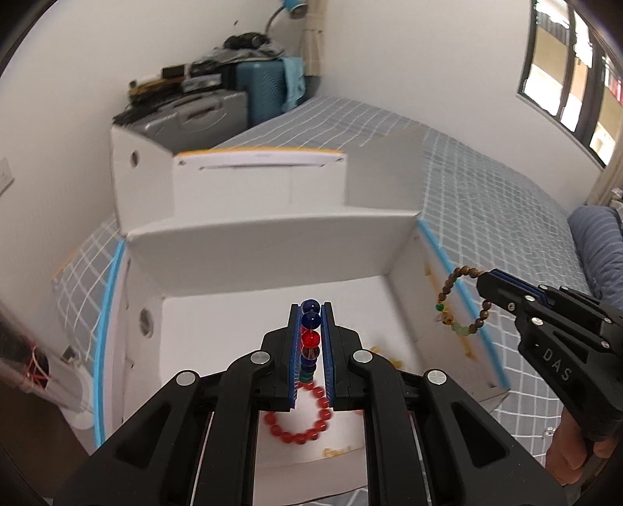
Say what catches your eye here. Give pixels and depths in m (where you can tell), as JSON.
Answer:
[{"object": "brown wooden bead bracelet", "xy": [463, 304]}, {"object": "multicoloured bead bracelet", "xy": [310, 338]}, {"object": "striped blue pillow", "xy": [595, 241]}, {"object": "open white cardboard box", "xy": [272, 249], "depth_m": 0.253}, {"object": "red bead bracelet", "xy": [300, 417]}]

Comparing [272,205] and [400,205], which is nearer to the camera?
[400,205]

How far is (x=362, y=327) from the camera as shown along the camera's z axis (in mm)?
290

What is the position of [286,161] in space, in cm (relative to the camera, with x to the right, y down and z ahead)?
(-4.3, -17.8, 42.7)

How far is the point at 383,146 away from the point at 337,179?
14.4cm

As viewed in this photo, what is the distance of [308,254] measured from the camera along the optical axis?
273 millimetres

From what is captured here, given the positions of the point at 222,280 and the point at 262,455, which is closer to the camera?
the point at 262,455

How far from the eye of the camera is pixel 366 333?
0.285 meters

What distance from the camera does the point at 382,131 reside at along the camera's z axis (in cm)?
83.4

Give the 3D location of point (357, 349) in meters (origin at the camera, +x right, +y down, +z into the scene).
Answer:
(0.018, 0.035, 0.083)

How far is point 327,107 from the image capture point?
928 millimetres

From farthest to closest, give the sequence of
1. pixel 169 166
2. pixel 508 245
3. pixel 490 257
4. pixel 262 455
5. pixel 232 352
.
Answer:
pixel 508 245 > pixel 490 257 > pixel 169 166 > pixel 232 352 > pixel 262 455

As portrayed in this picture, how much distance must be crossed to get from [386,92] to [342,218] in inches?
41.66

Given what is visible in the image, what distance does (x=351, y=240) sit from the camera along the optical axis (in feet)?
0.895

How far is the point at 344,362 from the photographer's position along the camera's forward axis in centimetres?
7.6

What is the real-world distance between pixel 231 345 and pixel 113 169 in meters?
0.233

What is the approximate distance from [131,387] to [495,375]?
0.332 meters

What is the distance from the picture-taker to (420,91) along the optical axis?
0.831 metres
